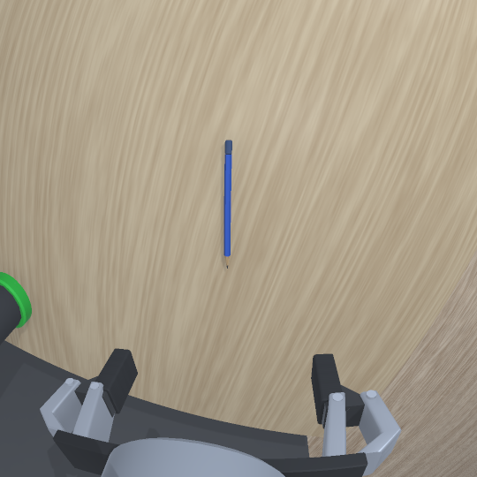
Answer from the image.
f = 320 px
Work out how far left or right the surface at (94,114) is from the claw.
1: 15.5 centimeters to the left
2: 15.5 centimeters to the right
1
Work out how far left or right the surface at (90,314) is from the claw.
1: 21.5 centimeters to the right
2: 21.5 centimeters to the left
2
Work out how far left or right the surface at (361,23) is from the claw.
1: 11.5 centimeters to the left
2: 11.5 centimeters to the right
2
fingers to the pencil at (227,199) how far
1: 34.3 centimeters
2: 18.9 centimeters
2
Along the approach axis only, how far from the fingertips to the surface at (94,114)?
1: 18.3 centimeters
2: 4.9 centimeters
3: 9.4 centimeters
1
How big a vertical shift, in the gripper's own frame, aims the gripper at the surface at (361,23)?
1: 22.7 centimeters up
2: 22.7 centimeters down
1
Up or down in my own frame, to aim at the surface at (94,114)?
1: up
2: down
1
